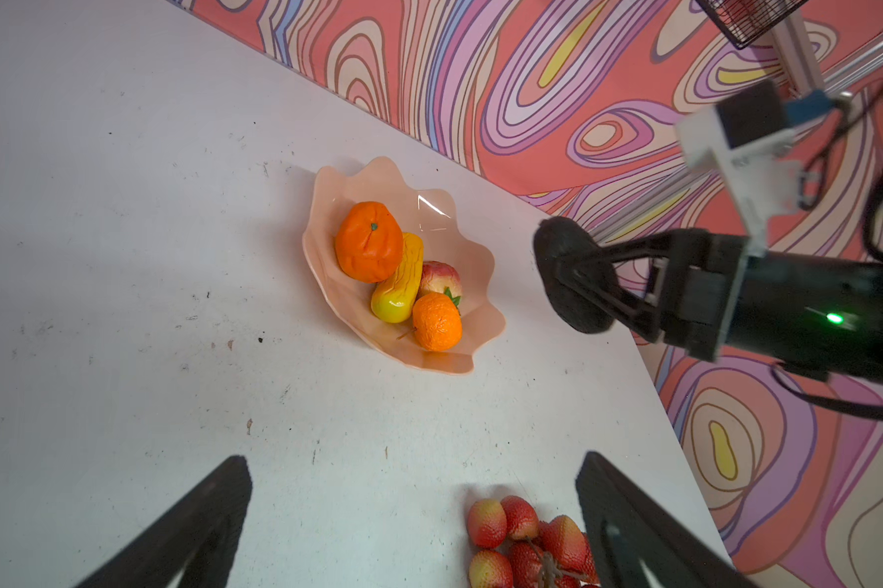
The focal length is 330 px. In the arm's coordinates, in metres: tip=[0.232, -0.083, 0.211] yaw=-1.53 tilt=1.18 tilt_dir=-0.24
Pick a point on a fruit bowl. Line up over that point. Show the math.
Fruit bowl: at (424, 210)
Going straight down, the gripper lands at: (238, 521)
Error right in the picture ≈ 0.136 m
Error up in the picture ≈ 0.332 m
Picture right, in the arm's axes = (cos(yaw), sin(yaw)) = (cos(-1.53), sin(-1.53)) = (0.041, -0.999)
Picture up, in the arm's axes = (-sin(yaw), cos(yaw)) = (0.999, 0.041)
Move = error right × picture right + error up × picture up = 0.136 × (0.041, -0.999) + 0.332 × (0.999, 0.041) = (0.337, -0.122) m
Target = tip + move = (0.232, -0.083) + (0.337, -0.122) = (0.569, -0.205) m
Distance to move = √(0.337² + (-0.122)²) = 0.358 m
Lined up before the move (within 0.02 m)? 0.358 ≥ 0.02, so no
